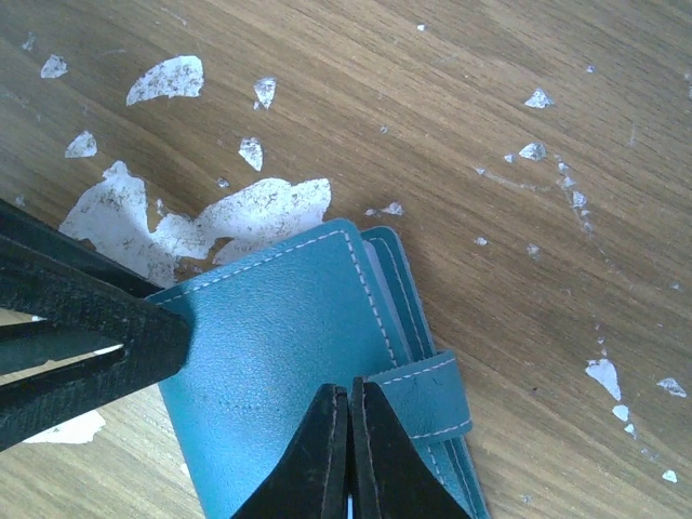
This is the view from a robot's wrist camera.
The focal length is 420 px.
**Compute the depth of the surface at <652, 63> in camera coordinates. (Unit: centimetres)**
12.0 centimetres, roughly.

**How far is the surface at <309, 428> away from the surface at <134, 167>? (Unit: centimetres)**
The distance is about 10.7 centimetres.

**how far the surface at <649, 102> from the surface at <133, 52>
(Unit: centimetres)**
Just about 15.7 centimetres.

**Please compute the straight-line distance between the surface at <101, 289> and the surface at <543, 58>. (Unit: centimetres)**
roughly 13.3 centimetres

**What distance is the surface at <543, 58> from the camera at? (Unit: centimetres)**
Close to 12.2 centimetres.

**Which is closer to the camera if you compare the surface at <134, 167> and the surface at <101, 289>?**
Looks like the surface at <101, 289>.

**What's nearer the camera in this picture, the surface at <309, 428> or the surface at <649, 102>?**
The surface at <309, 428> is closer to the camera.

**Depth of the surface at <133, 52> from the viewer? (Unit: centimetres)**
I'd say 13.4 centimetres.

